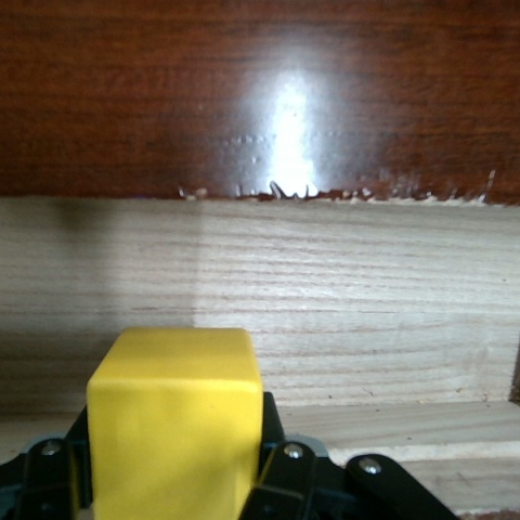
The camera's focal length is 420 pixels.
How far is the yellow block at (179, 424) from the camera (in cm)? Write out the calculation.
True span ≈ 4.9 cm
Opposite edges: (89, 424), (261, 424)
Span in pixels = 261 − 89 = 172 px
Depth = focal length × true span ÷ span in pixels = 420 × 4.9 ÷ 172 = 12.0 cm
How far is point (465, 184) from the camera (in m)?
0.13
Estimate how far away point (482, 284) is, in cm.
23.5
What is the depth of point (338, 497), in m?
0.10
